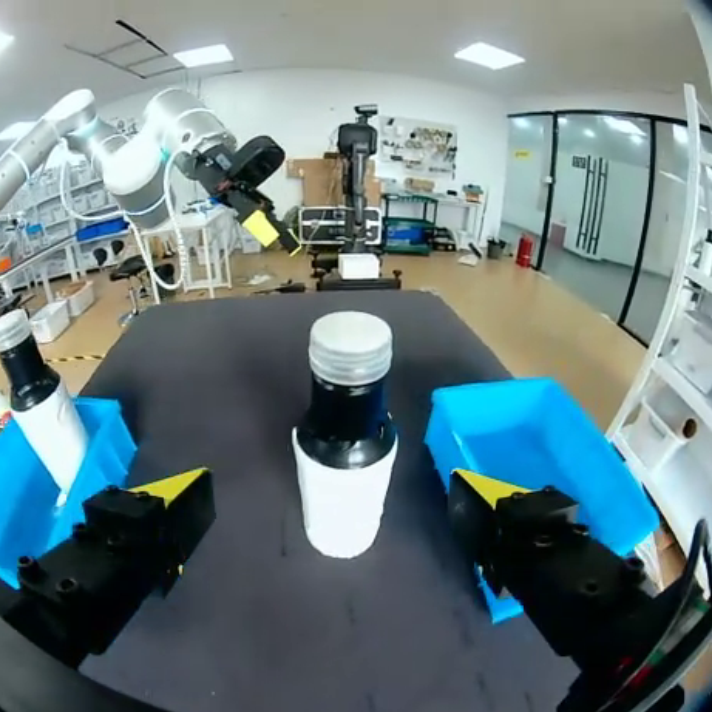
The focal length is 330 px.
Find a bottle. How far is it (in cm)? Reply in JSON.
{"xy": [343, 440], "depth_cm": 17.1}
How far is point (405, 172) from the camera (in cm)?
392.7
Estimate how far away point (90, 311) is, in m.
2.385
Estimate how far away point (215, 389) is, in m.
0.424
